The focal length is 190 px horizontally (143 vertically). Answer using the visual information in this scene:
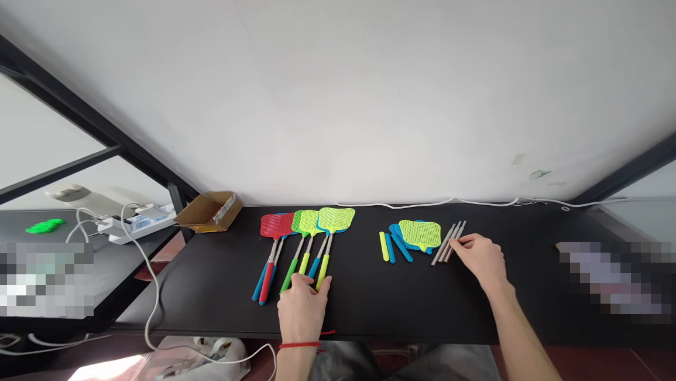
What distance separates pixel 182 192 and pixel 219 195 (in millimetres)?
100

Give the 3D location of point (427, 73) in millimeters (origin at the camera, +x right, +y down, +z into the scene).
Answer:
(188, -321, 386)

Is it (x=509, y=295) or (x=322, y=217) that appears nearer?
(x=509, y=295)

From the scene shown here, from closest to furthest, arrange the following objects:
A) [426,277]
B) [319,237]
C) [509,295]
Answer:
[509,295]
[426,277]
[319,237]

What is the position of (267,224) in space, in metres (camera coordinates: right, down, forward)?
(-0.197, 0.128, 0.544)

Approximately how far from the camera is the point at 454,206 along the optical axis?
54.3 cm

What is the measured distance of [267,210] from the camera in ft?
2.28

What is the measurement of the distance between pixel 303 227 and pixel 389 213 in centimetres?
25.3

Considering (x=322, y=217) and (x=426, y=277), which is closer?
(x=426, y=277)

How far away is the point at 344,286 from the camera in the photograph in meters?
0.40

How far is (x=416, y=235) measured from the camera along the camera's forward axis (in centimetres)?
44.6

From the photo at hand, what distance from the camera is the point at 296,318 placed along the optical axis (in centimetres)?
28.5

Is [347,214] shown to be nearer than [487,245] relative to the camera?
No

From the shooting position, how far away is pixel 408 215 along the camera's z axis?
0.53 meters

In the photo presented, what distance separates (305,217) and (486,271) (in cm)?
44.8

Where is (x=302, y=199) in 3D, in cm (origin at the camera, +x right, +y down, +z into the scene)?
(-11.5, 4.2, 62.4)

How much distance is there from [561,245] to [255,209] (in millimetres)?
868

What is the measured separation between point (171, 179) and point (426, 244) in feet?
2.29

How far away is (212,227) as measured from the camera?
55.4cm

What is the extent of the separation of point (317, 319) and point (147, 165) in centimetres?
60.3

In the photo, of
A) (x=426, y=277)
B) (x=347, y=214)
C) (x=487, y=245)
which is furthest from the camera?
(x=347, y=214)

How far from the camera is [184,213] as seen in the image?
0.56 metres

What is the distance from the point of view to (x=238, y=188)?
0.59 metres
